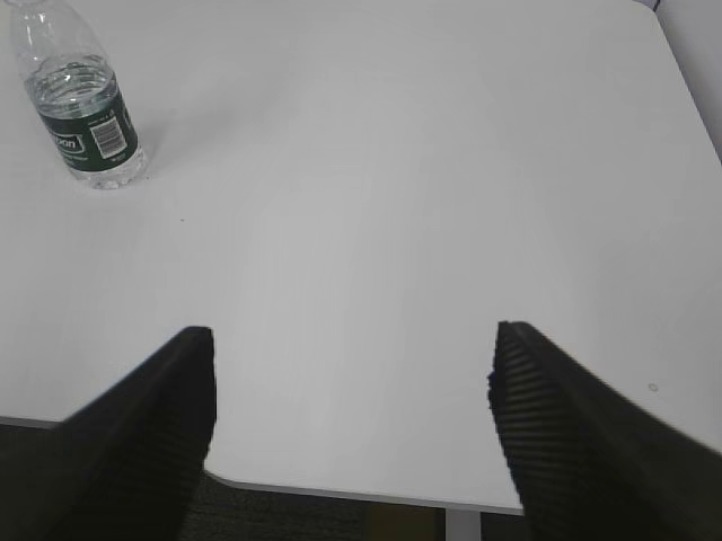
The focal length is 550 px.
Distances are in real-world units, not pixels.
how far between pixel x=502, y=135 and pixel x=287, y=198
20.8cm
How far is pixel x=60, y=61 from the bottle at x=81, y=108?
3.2cm
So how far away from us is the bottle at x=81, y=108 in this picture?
37.7cm
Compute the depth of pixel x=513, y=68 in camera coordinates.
56.5cm
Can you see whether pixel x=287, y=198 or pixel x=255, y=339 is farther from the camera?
pixel x=287, y=198
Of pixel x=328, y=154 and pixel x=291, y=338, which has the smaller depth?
pixel x=291, y=338
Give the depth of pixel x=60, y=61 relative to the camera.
35.9cm
